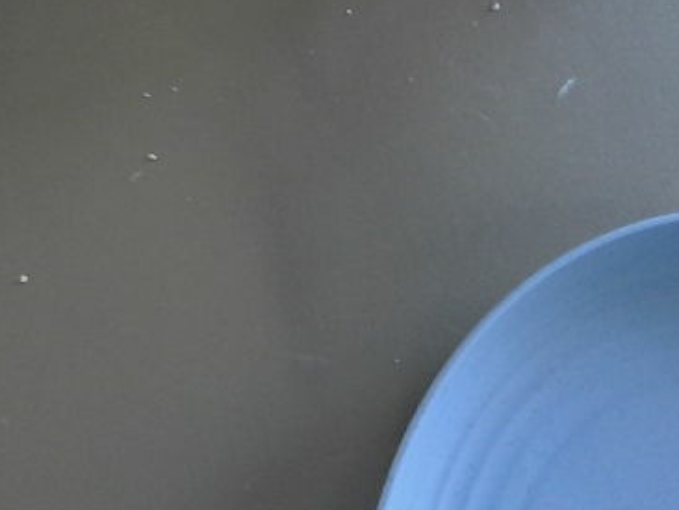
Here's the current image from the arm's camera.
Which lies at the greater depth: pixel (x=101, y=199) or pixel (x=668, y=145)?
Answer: pixel (x=668, y=145)
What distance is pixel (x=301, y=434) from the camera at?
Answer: 9.6 in
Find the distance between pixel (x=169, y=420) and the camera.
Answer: 9.4 in
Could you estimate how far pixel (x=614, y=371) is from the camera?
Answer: 10.3 in
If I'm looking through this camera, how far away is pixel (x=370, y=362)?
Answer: 9.9 in
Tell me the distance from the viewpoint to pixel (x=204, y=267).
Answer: 9.7 in
